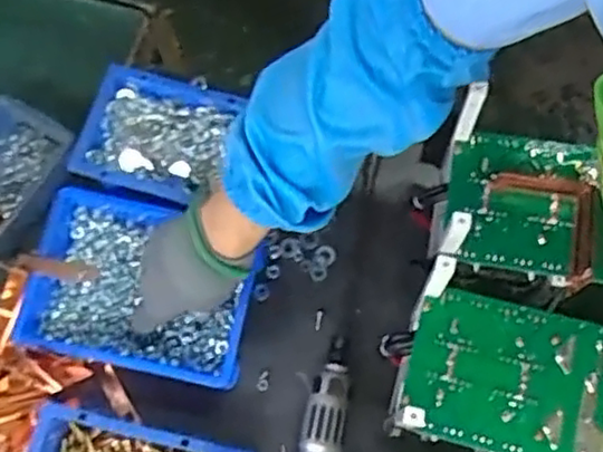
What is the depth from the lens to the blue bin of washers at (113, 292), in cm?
66.4
